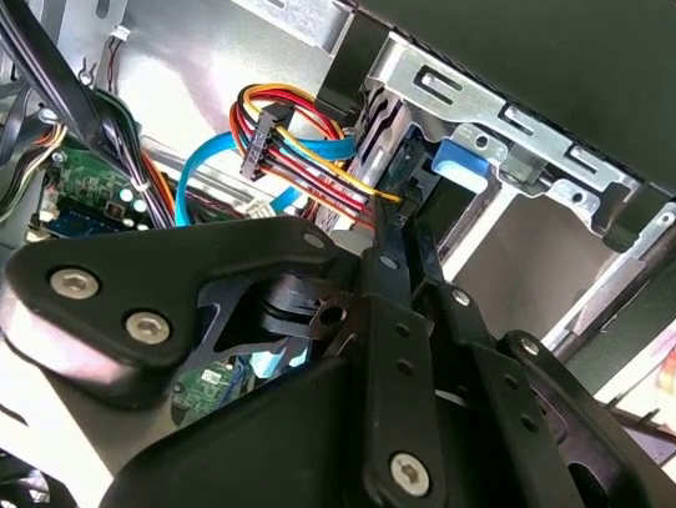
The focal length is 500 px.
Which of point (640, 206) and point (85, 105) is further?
point (85, 105)

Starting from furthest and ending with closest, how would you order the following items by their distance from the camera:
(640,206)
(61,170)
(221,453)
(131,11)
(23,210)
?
(23,210)
(61,170)
(131,11)
(640,206)
(221,453)

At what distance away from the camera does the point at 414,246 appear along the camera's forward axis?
140 millimetres

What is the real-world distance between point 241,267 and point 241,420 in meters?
0.033

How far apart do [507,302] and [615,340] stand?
0.080m

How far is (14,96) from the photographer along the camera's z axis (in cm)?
23.1

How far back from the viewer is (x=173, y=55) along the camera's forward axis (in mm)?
283

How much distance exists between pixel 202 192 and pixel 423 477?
280 millimetres

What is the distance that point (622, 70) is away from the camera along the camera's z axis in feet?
0.381

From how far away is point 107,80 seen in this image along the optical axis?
0.943 feet

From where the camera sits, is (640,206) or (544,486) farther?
(640,206)

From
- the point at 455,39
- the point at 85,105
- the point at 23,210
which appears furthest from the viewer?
the point at 23,210

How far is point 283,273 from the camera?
0.105 metres

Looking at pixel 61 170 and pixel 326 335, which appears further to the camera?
pixel 61 170

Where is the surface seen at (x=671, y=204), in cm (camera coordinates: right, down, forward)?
(9.7, -1.4, 13.9)

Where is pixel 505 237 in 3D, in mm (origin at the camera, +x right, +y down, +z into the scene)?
(91, -9, 264)

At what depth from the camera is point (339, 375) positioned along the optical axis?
86 millimetres

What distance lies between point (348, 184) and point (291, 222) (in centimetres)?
4.6

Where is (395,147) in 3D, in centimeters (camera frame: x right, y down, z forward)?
(1.9, -3.4, 15.7)

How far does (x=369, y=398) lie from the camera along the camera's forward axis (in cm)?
7.4

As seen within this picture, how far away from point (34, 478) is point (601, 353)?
38.1 cm

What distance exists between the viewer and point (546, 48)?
0.376 feet

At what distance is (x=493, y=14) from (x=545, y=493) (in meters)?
0.099
